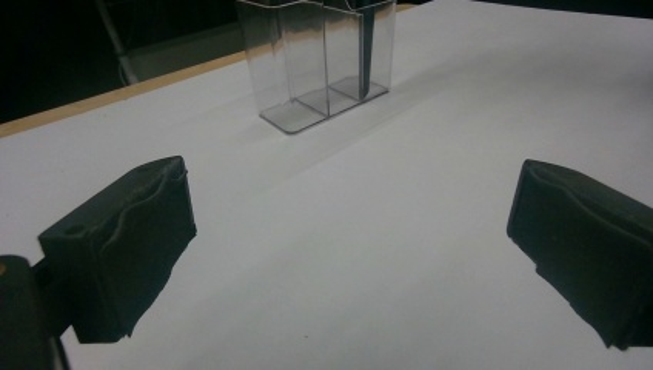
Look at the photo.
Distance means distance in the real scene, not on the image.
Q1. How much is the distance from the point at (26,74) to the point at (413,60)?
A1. about 192.3 cm

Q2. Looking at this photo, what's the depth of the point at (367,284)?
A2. about 17.4 cm

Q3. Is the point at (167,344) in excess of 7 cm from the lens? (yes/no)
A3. yes

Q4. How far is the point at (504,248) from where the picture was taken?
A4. about 18.6 cm

